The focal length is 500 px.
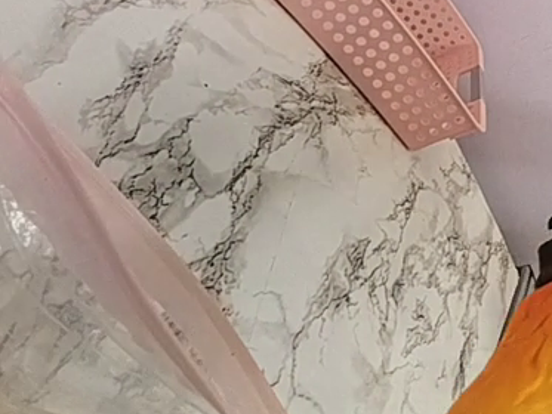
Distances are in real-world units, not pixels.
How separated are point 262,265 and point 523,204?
49.8 cm

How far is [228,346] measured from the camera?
0.897 ft

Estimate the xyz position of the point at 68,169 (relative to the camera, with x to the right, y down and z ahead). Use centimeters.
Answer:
(-10.8, -2.1, 24.6)

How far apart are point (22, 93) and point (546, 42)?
23.23 inches

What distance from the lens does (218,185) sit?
31.6 cm

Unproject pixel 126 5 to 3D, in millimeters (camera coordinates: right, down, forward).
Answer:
(-102, -138, 313)

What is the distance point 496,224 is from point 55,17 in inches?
25.00

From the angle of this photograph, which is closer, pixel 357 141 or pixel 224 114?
pixel 224 114

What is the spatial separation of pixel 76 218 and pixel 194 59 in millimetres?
152

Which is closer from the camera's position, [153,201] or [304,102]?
[153,201]

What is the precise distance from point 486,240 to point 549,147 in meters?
0.17

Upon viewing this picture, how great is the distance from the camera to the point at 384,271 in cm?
40.9

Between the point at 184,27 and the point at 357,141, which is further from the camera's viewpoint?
the point at 357,141

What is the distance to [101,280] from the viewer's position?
240mm

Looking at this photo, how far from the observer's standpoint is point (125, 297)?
24.3 cm

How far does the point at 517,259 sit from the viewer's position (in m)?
0.69

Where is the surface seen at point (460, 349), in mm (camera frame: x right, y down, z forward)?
(185, 140, 460)

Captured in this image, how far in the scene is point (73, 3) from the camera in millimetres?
283

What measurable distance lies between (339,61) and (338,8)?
2.23 inches

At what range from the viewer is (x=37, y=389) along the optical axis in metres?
0.20

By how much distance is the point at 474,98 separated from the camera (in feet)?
1.65

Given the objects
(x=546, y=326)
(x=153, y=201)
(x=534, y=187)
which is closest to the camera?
(x=546, y=326)

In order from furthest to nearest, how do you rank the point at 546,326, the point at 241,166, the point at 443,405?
1. the point at 443,405
2. the point at 241,166
3. the point at 546,326
